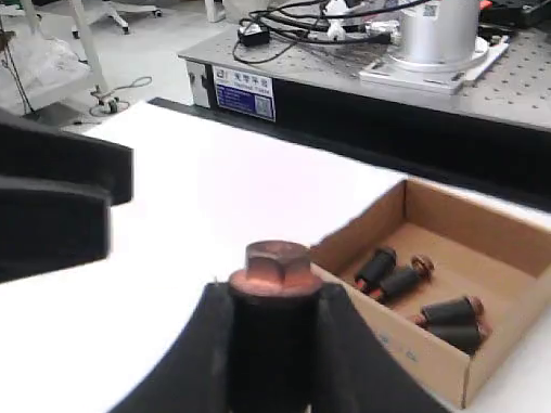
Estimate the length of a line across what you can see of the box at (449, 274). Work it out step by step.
Real span ≈ 15.3 cm
Opposite edges: (369, 208), (523, 334)
Span in the image = √((523 − 369)² + (334 − 208)²) = 199 px
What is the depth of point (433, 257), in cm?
47.2
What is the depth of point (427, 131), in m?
0.621
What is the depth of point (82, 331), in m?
0.443
